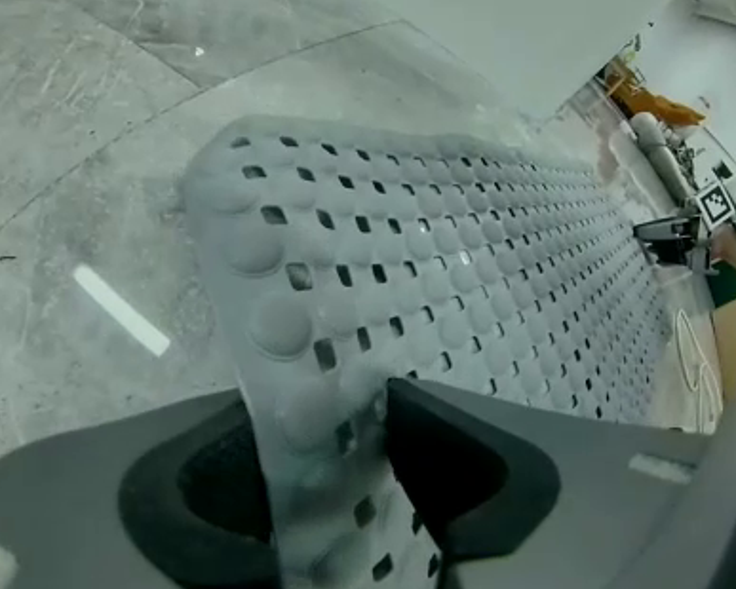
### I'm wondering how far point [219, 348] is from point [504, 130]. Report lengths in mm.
407 mm

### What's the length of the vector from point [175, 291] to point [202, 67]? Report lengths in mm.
177 mm

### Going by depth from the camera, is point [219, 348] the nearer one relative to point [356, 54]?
Yep

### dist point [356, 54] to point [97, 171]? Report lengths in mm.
273 mm

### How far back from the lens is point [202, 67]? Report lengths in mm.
152 mm

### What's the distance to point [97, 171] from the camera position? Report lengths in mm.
106 mm

